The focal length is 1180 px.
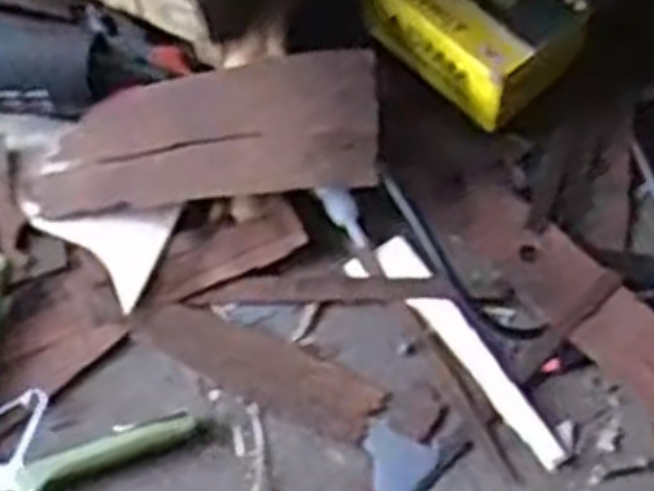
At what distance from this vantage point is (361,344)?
65.6 centimetres

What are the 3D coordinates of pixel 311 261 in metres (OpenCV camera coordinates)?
(-0.008, 0.009, 0.681)

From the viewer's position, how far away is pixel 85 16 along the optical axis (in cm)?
76.1

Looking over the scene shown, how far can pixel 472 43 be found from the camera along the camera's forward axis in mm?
662

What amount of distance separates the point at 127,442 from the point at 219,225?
0.441 ft

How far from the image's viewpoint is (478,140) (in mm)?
696

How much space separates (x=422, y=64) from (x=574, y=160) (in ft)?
0.348

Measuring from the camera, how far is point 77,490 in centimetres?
63.6

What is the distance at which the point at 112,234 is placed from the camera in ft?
2.245

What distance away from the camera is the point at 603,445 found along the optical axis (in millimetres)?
623

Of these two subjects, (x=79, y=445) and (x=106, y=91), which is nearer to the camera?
(x=79, y=445)

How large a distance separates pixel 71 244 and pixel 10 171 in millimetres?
63

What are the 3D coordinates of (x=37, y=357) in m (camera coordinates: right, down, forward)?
(-0.159, 0.062, 0.664)

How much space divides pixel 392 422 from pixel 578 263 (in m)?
0.137

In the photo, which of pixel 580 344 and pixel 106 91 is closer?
pixel 580 344

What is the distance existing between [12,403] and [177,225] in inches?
5.26

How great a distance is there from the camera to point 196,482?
2.078ft

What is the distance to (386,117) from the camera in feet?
2.279

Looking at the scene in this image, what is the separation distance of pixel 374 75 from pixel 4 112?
219 millimetres

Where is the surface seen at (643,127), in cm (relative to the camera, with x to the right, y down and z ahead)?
(18.7, -7.0, 69.2)
